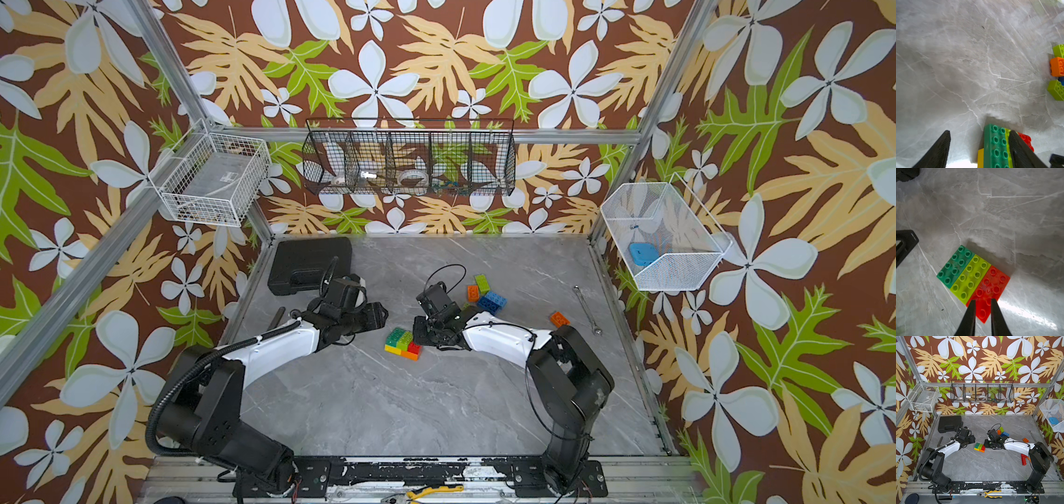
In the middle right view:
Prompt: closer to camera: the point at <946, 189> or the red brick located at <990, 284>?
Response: The red brick located at <990, 284>.

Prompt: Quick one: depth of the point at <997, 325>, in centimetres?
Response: About 6.5 centimetres.

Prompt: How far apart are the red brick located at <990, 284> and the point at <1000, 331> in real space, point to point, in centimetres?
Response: About 7.1 centimetres.

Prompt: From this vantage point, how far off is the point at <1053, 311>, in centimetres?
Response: About 12.3 centimetres.

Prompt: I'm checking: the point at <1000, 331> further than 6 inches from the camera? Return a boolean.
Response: False

